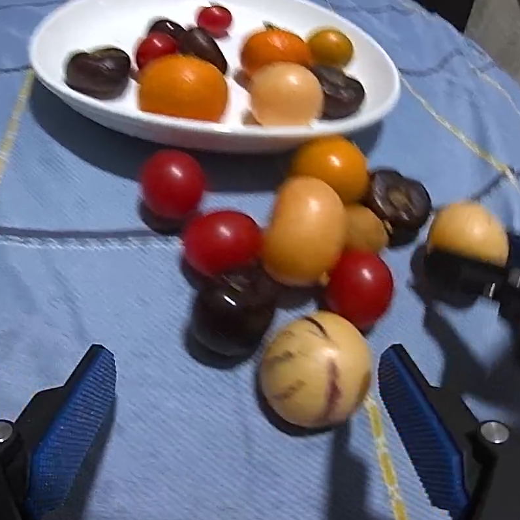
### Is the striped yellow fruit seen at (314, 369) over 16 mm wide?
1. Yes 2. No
1.

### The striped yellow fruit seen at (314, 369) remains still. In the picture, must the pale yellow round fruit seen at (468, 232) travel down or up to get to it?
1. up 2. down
2.

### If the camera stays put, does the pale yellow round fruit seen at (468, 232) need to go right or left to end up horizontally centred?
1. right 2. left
2.

